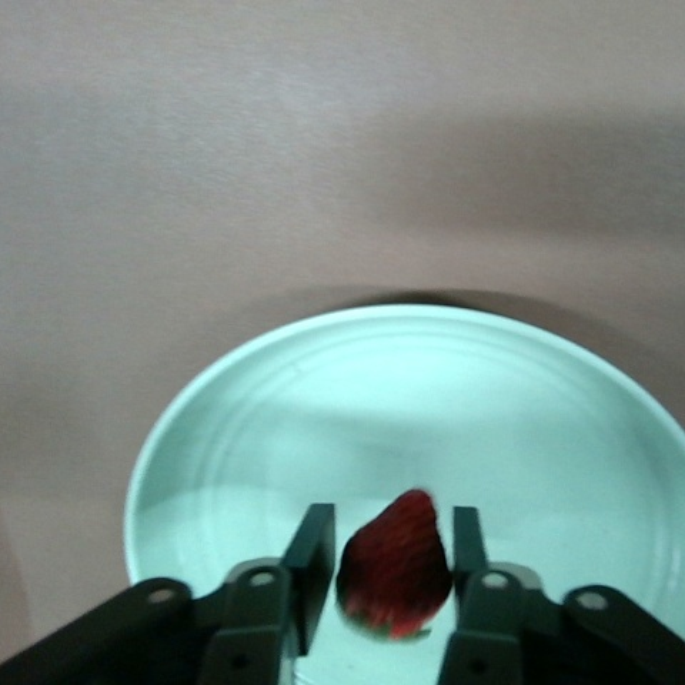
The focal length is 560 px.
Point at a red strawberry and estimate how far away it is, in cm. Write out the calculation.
Location: (396, 577)
Opposite edges: (347, 615), (439, 538)
Size in the image = sqrt((439 - 347)^2 + (615 - 538)^2) = 120 px
Actual size: about 2.9 cm
Depth = focal length * actual size / size in the image = 560 * 2.9 / 120 = 13.5 cm
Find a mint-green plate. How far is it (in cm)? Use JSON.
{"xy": [351, 407], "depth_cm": 18.5}
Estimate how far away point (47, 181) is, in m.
0.172
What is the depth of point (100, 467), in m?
0.208
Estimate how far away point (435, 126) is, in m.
0.158
